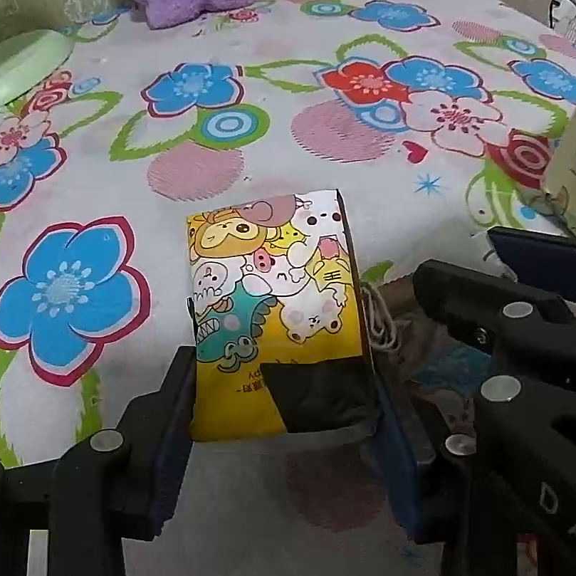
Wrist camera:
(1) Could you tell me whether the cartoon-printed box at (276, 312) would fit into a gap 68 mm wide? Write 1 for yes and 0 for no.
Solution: 1
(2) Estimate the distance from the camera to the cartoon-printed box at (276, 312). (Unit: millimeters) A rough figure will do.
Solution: 113
